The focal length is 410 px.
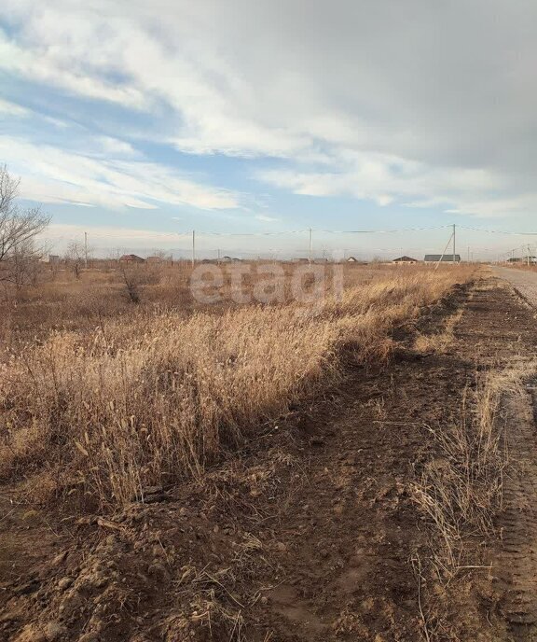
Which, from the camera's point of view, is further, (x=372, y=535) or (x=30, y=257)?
(x=30, y=257)

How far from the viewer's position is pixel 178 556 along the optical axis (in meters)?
2.18

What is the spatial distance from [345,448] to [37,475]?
2.48m

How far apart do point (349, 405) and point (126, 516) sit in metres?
2.84

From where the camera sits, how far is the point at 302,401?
4.61 meters

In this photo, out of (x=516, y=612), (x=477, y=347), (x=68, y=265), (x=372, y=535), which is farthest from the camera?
(x=68, y=265)

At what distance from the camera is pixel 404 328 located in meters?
9.09

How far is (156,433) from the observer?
3.43 metres

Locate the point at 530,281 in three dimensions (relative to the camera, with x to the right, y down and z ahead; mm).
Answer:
(18659, -2817, 29359)

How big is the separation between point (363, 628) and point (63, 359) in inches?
170

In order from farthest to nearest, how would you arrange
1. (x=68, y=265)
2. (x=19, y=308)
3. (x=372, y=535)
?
(x=68, y=265) → (x=19, y=308) → (x=372, y=535)

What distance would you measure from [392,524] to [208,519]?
1.13 meters

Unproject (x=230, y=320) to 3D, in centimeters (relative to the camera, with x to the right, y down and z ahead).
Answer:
(-72, -1, 788)

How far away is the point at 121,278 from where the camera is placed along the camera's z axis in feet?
80.6

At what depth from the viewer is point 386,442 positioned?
3.69 meters

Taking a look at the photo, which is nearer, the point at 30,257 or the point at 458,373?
the point at 458,373

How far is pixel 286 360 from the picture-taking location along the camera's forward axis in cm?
492

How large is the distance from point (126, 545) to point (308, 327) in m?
5.08

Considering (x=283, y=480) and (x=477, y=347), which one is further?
(x=477, y=347)

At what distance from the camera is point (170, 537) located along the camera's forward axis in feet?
7.52

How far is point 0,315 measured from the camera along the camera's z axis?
1186 cm

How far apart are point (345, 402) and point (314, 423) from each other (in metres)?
0.79

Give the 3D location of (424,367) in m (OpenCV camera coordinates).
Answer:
(2.36, 0.70, 6.23)
